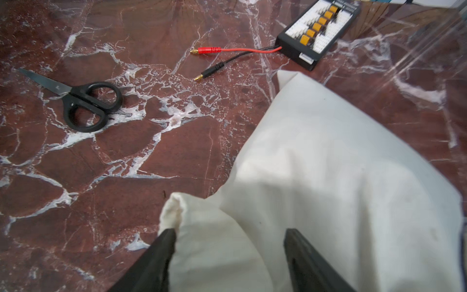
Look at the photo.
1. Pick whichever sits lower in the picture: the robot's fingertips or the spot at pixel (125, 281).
In the picture, the spot at pixel (125, 281) appears lower than the robot's fingertips.
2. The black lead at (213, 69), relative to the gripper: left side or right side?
Pretty sure it's left.
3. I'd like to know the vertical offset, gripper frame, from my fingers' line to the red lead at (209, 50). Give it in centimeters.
Go 9.5 cm up.
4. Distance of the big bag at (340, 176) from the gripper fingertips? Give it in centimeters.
I estimate 7.5 cm.
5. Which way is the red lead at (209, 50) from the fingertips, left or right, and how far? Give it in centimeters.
3.2 cm to the left.
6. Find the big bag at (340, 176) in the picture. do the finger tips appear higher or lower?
In the picture, the finger tips appear lower than the big bag at (340, 176).
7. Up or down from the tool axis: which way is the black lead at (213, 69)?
Move the gripper up.
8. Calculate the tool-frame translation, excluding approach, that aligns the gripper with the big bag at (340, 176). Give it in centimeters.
Go 6.8 cm to the right and 2.6 cm up.
